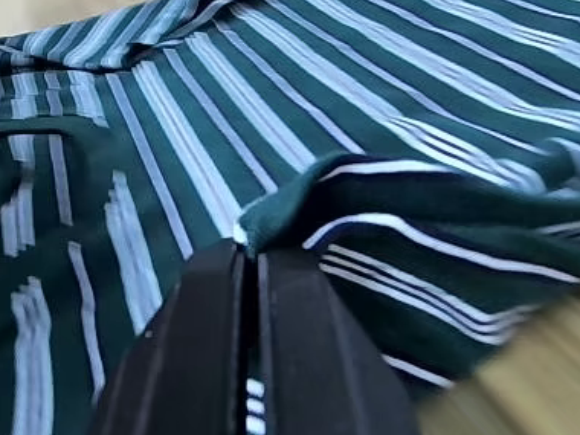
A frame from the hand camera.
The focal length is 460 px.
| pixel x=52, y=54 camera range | 28.4 cm. |
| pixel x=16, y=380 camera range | 13.2 cm. |
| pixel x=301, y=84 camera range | 20.8 cm. |
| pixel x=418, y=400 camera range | 10.6 cm. |
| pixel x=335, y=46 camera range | 22.3 cm. |
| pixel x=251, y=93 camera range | 21.2 cm. |
